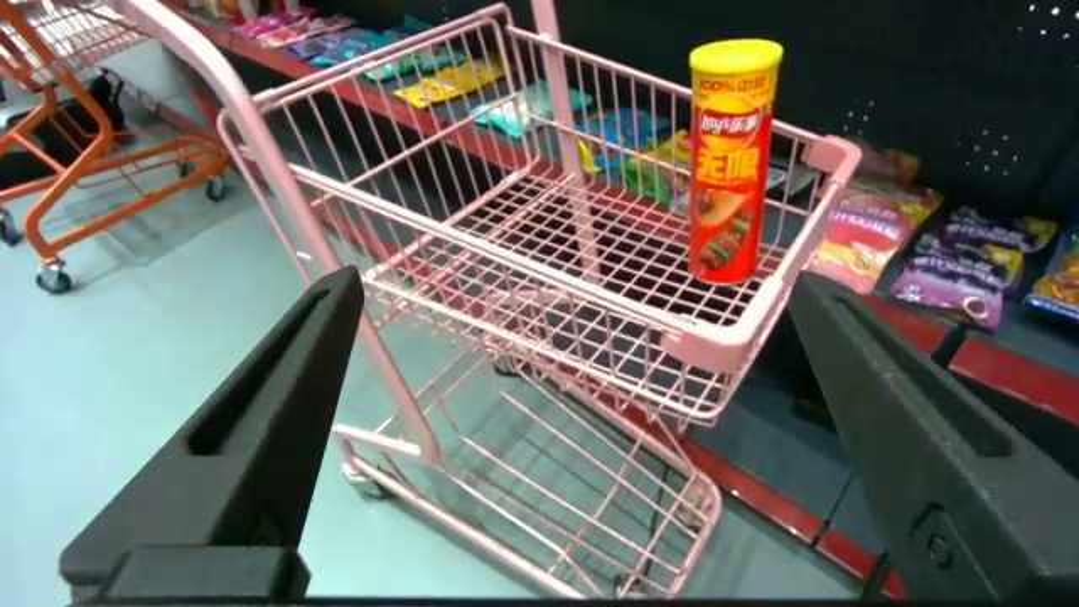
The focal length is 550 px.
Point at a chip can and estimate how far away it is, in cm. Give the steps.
Pixel: (735, 161)
Edges: (734, 284), (736, 41)
Size in the image = √((736 - 734)² + (284 - 41)²) = 243 px
Real size ≈ 20.9 cm
Distance from the camera = focal length · real size / size in the image = 550 · 20.9 / 243 = 47.3 cm
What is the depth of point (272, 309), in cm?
140.0
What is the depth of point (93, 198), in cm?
175.9
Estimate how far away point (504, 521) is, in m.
0.962
